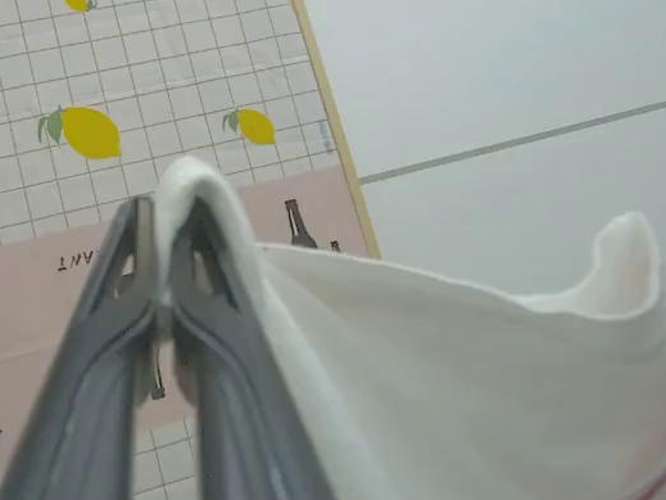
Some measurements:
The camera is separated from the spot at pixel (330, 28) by 1.233 m.
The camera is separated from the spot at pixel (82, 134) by 0.875 m.
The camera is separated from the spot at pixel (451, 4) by 1.357 m.
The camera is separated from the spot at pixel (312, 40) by 1.047 m.
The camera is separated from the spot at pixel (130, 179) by 0.896 m.
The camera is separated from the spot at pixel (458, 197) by 1.306 m.
